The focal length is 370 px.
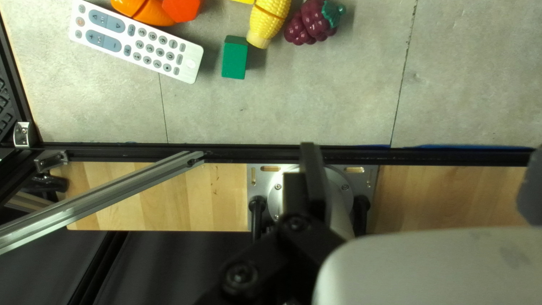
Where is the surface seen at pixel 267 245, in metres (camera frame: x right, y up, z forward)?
(-0.001, -0.027, 0.107)

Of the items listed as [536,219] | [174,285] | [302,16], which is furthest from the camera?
[174,285]

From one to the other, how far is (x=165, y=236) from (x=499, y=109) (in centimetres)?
99.1

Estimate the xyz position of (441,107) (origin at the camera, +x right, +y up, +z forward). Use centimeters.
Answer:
(22.3, 5.9, 48.5)

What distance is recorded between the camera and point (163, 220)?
577mm

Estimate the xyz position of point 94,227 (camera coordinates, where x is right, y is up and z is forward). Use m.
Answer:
(-0.278, -0.117, 0.582)

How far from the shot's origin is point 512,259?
75 mm

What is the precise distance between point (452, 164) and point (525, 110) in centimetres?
11.4

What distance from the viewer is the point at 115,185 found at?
420 millimetres

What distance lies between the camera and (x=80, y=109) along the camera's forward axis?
483 mm

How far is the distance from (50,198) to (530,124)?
692mm

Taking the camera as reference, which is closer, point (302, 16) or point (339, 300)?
point (339, 300)

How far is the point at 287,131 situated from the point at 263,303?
408 millimetres

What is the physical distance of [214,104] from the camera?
0.482m

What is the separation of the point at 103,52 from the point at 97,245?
0.834m

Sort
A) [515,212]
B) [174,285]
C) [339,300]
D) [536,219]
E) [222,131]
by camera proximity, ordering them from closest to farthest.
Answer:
[339,300]
[536,219]
[222,131]
[515,212]
[174,285]

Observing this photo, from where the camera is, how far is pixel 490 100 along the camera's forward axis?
0.481 m

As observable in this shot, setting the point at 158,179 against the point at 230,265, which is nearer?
the point at 230,265

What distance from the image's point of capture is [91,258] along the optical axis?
1061 millimetres

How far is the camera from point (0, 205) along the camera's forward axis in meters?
0.403

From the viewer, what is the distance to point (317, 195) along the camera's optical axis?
0.113 meters

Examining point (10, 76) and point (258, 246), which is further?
point (10, 76)

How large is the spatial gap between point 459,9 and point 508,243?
42.6 cm
